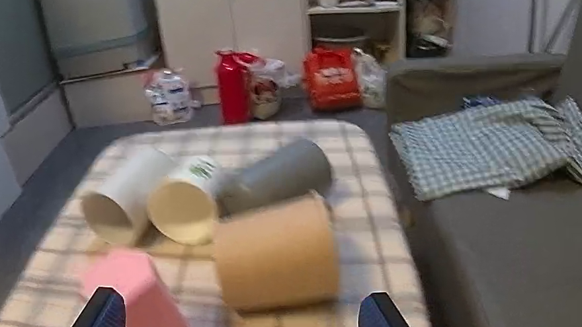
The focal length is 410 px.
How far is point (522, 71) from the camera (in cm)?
90.1
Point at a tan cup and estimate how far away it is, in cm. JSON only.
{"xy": [274, 256], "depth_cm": 28.9}
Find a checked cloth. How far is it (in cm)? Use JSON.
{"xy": [516, 143], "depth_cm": 75.9}
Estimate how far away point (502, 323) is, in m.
0.488
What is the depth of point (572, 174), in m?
0.691
